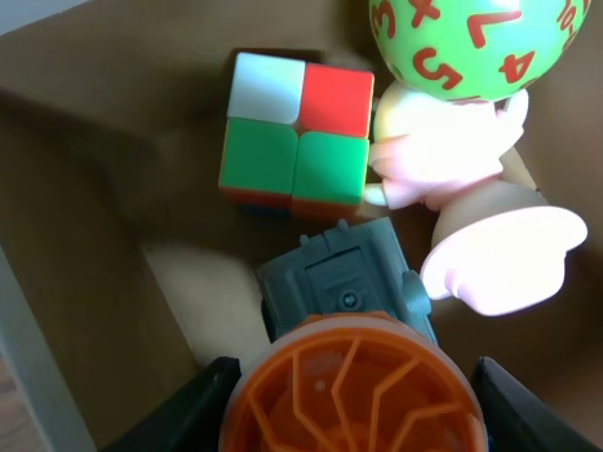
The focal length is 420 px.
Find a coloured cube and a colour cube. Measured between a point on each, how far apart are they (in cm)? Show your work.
Coloured cube: pixel (261, 142), depth ≈ 14.4 cm
Colour cube: pixel (296, 147), depth ≈ 14.5 cm
Difference across the image ≈ 1.2 cm
Depth difference = 14.5 - 14.4 = 0.1 cm
Total distance = √(difference across the image² + depth difference²) = √(1.2² + 0.1²) = 1.2 cm
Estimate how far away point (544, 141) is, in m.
0.182
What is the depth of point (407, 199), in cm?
18.3
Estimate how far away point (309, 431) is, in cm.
7.4
